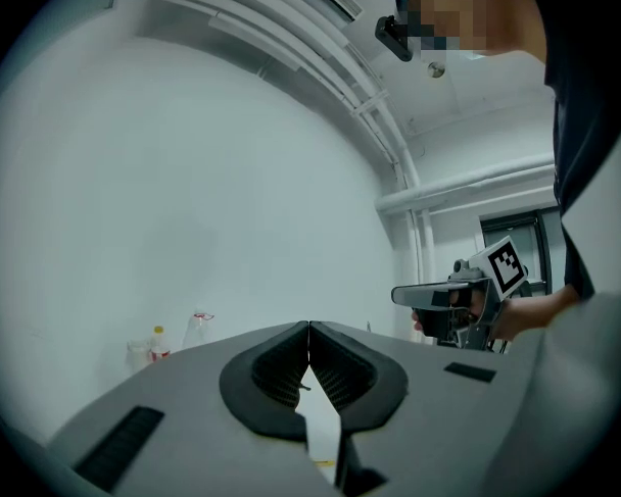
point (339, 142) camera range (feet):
4.9
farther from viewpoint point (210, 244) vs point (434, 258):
point (434, 258)
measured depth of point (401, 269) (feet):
6.8
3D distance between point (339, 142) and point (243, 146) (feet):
4.0
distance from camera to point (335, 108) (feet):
5.4
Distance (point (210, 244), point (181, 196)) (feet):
0.8
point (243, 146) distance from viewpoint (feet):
2.3
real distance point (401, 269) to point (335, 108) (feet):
8.2
